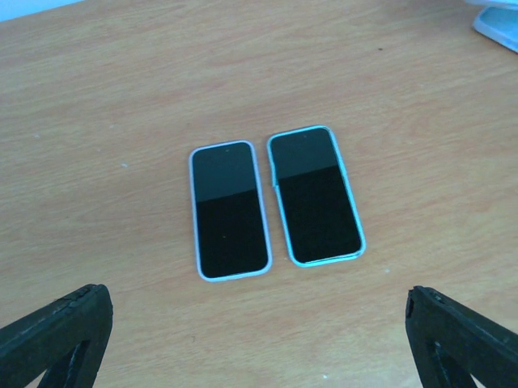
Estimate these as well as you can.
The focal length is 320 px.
- If only the right half of the picture were blacked out, would the pale blue case at (358, 254) be mostly blacked out too?
- yes
- Would pushing the phone at (319, 214) toward the gripper mean moving it leftward in the camera's view?
- yes
